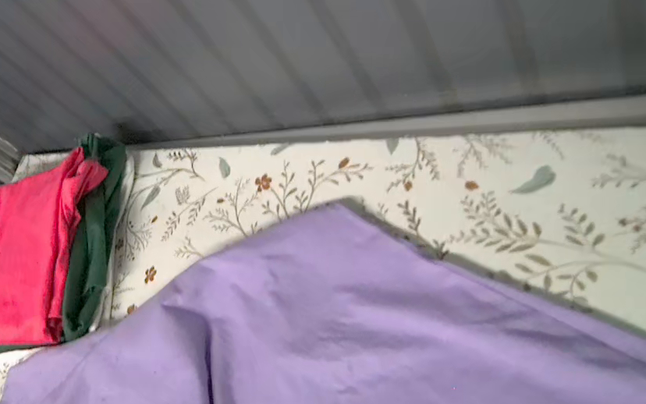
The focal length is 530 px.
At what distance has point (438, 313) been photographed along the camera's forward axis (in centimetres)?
38.3

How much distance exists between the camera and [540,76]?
42.3 cm

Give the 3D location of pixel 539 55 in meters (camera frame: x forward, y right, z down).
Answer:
(0.405, 0.136, -0.094)

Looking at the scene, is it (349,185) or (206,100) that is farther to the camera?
(206,100)

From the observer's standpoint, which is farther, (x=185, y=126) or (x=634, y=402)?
(x=185, y=126)

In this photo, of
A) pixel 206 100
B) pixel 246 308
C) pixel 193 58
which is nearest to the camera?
pixel 246 308

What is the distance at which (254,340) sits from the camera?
428mm

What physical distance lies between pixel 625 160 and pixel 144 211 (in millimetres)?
417

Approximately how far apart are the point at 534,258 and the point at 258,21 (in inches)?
9.76

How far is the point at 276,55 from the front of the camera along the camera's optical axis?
454mm

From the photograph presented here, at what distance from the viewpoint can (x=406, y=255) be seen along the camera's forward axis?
1.348 ft

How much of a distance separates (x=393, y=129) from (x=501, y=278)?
150 mm

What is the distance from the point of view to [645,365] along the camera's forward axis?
1.086 ft

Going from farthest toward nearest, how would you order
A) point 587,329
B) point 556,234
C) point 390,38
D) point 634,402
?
point 390,38
point 556,234
point 587,329
point 634,402

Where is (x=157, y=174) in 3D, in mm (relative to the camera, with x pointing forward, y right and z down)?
(582, -193, -30)

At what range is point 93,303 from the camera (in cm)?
49.6

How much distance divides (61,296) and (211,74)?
0.839 ft

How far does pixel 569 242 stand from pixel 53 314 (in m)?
0.425

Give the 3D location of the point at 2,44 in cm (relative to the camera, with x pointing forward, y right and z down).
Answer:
(52.3, -36.3, -17.0)

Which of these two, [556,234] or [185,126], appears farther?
[185,126]

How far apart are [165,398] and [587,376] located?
29.2 centimetres

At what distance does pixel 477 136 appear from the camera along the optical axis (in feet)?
1.417

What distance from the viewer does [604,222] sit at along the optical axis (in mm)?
371
